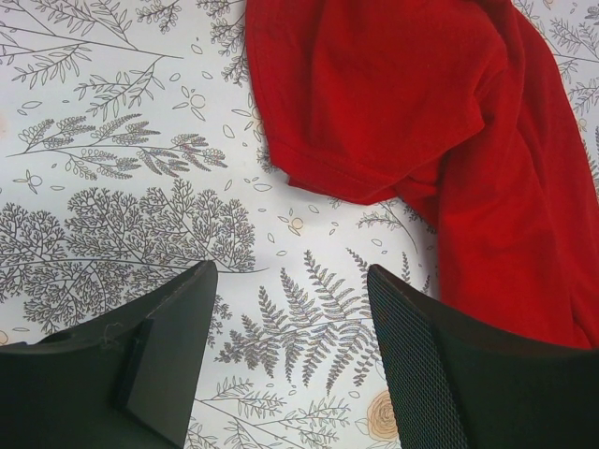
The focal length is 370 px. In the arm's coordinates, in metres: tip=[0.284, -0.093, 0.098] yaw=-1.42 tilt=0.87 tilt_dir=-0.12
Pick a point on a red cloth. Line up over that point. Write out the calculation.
Red cloth: pixel (429, 103)
Spot straight below the gripper: (250, 250)
Offset right in the picture ≈ 0.076 m
Offset up in the picture ≈ 0.079 m
Picture right, in the arm's axes = (cos(yaw), sin(yaw)) = (cos(-1.42), sin(-1.42)) = (0.150, -0.989)
Picture up, in the arm's axes = (-sin(yaw), cos(yaw)) = (0.989, 0.150)
Move = offset right · picture right + offset up · picture up = 0.076 · (0.150, -0.989) + 0.079 · (0.989, 0.150) = (0.090, -0.063) m
Target = tip + move = (0.284, -0.093) + (0.090, -0.063) = (0.374, -0.156) m
Length of the move = √(0.090² + (-0.063)²) = 0.110 m
Lined up to begin with (within 0.02 m)? 0.110 ≥ 0.02, so no
